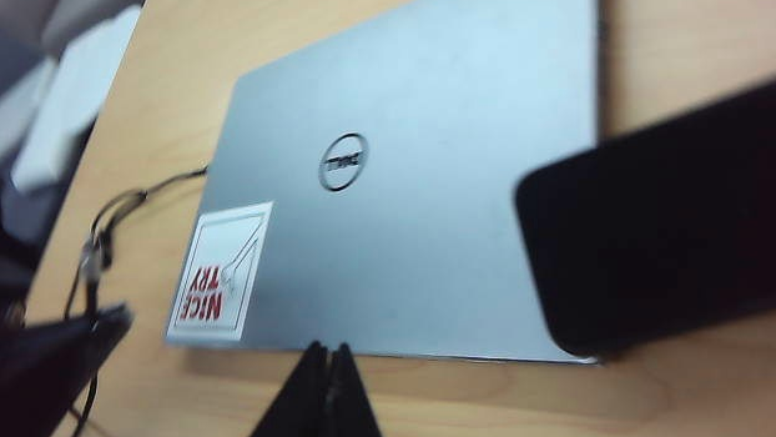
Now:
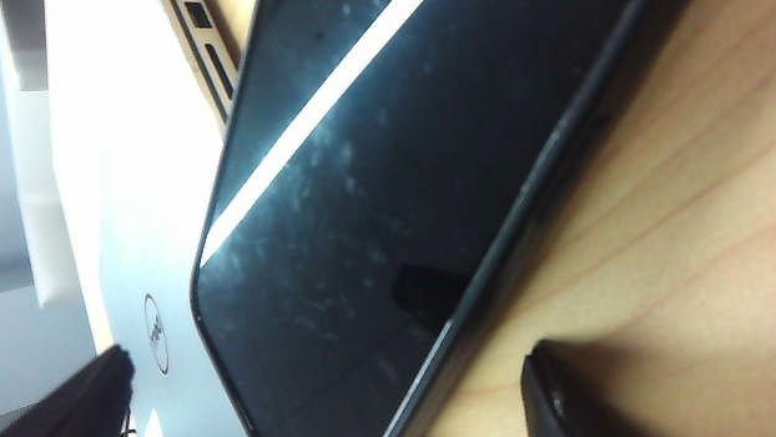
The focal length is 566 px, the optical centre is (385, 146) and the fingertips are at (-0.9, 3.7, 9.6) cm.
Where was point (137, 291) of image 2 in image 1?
[327, 129]
